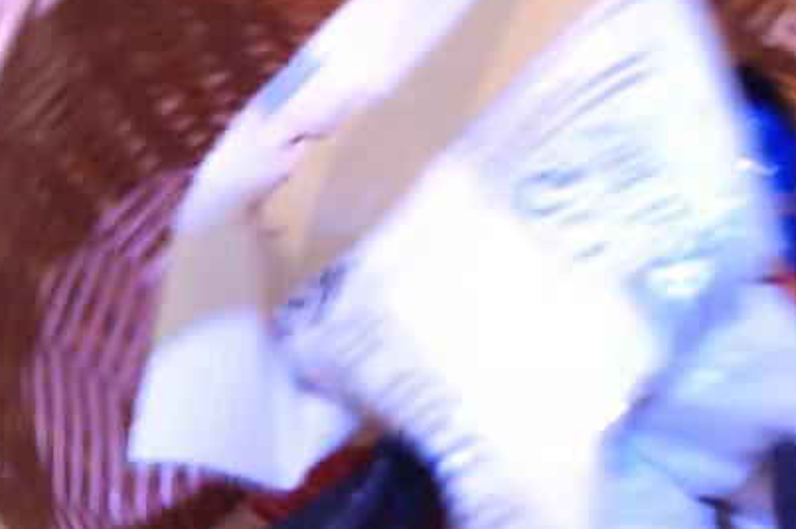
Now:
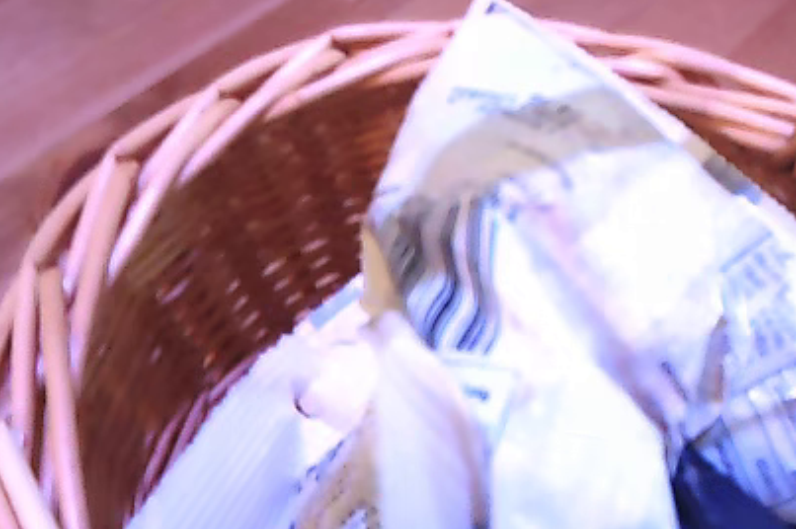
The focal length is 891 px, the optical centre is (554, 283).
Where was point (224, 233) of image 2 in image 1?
[106, 68]
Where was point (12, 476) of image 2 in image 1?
out of view
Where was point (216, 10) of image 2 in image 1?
out of view
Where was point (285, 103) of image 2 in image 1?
out of view
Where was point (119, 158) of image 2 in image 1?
out of view
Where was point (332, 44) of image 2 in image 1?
out of view
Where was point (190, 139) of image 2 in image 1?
out of view
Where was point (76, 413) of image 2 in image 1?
out of view
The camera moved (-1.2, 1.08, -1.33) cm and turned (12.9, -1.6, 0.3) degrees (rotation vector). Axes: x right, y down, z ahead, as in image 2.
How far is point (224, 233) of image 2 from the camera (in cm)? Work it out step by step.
In image 1: (106, 68)
Lens distortion: small
With the camera's turn undone = (106, 68) rotated by (-12.9, 1.6, -0.3) degrees = (148, 276)
Shift in x = 148 - 224 = -76 px
Pixels from centre = 148 - 554 = -406 px
Depth = (focal length * move right - pixels from centre * move ahead) / shift = (891 * (-1.2) - (-406) * (-1.33)) / (-76) = (-1069.2 - 539.98) / (-76) = -1609.18 / (-76) = 21.2 cm
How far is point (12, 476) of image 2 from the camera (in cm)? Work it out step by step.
In image 1: out of view, so can't triangulate
Depth ~ 14.6 cm
